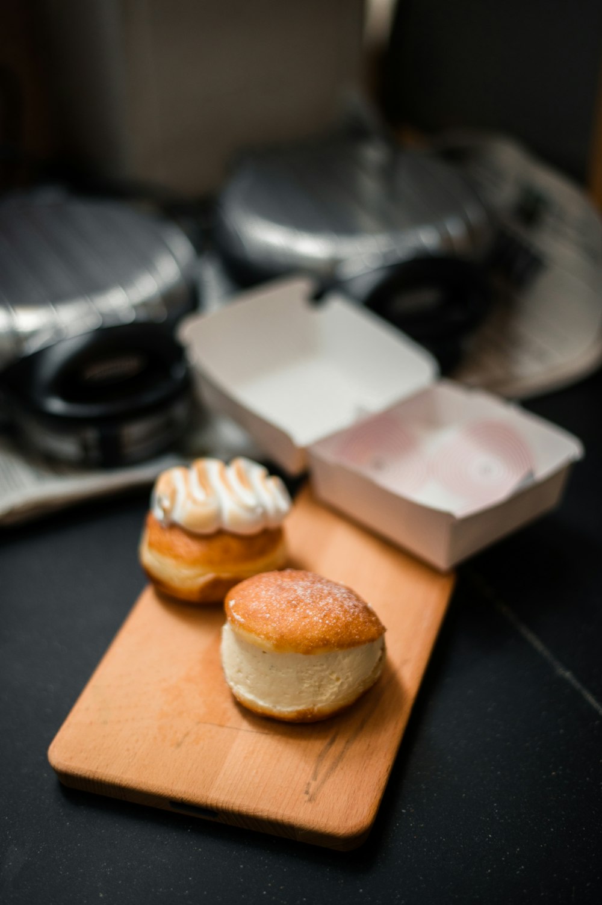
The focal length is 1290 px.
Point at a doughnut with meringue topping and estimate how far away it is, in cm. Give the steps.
Pixel: (214, 528)
Endpoints: (150, 577), (279, 478)
Span in pixels = √((279 − 150)² + (577 − 478)²) = 163 px
True span ≈ 8.5 cm
Distance = focal length × true span / span in pixels = 1290 × 8.5 / 163 = 67.3 cm
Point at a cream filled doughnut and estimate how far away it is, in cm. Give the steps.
Pixel: (298, 645)
Endpoints: (223, 629), (382, 663)
Span in pixels = √((382 − 223)² + (663 − 629)²) = 163 px
True span ≈ 7.8 cm
Distance = focal length × true span / span in pixels = 1290 × 7.8 / 163 = 61.7 cm
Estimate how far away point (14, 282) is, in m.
0.801
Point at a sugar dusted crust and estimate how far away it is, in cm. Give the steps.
Pixel: (300, 613)
Endpoints: (226, 602), (383, 625)
Span in pixels = √((383 − 226)² + (625 − 602)²) = 159 px
True span ≈ 7.7 cm
Distance = focal length × true span / span in pixels = 1290 × 7.7 / 159 = 62.5 cm
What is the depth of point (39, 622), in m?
0.707
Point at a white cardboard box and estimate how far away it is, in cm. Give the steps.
Pixel: (375, 422)
Endpoints: (188, 318), (539, 514)
Span in pixels = √((539 − 188)² + (514 − 318)²) = 402 px
True span ≈ 23.7 cm
Distance = focal length × true span / span in pixels = 1290 × 23.7 / 402 = 76.1 cm
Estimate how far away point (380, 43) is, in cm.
113.7
